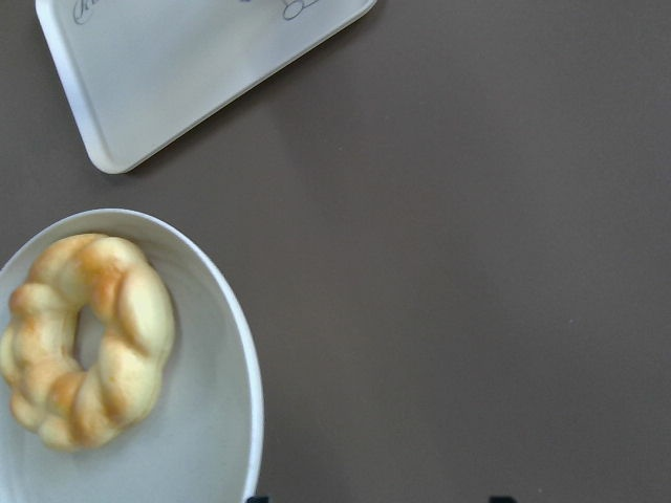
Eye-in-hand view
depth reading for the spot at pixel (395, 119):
35.4 centimeters
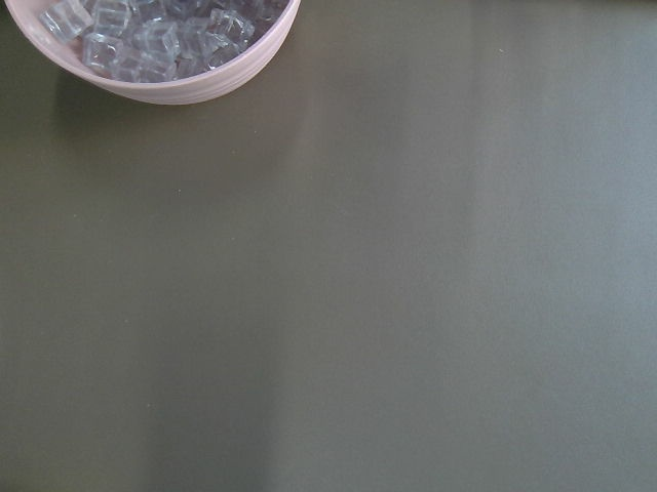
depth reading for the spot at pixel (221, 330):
36.0 centimeters
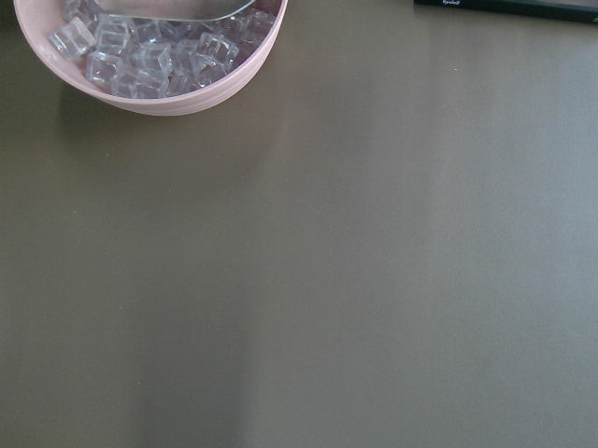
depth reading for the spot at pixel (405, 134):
39.1 centimeters
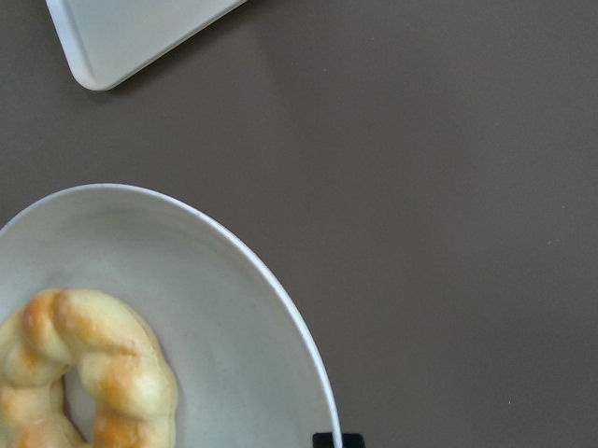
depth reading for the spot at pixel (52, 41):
41.2 centimeters
